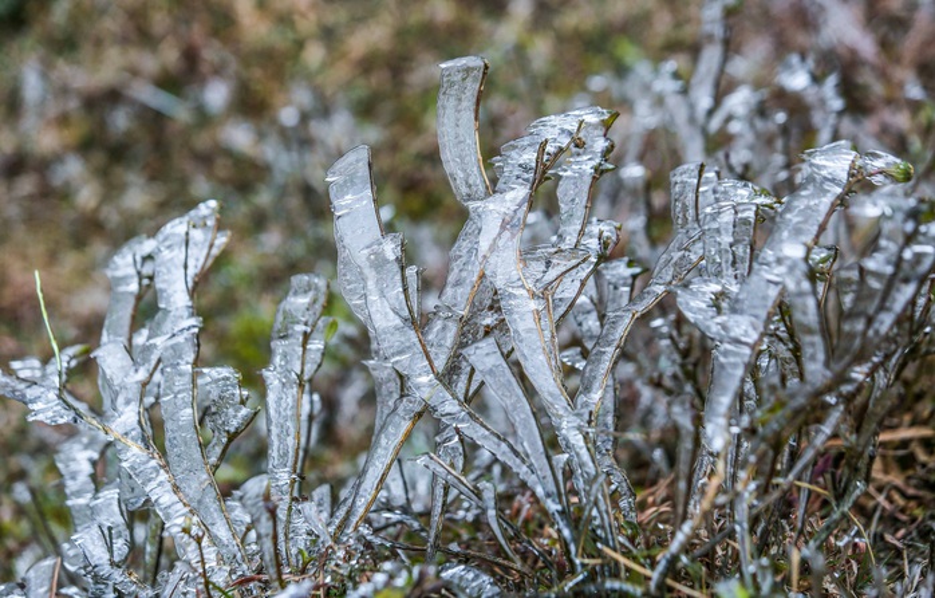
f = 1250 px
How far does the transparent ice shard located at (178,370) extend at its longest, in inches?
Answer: 5.4in.
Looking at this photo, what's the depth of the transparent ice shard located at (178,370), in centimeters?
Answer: 49.6cm.
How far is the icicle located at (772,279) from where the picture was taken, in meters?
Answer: 0.432m.
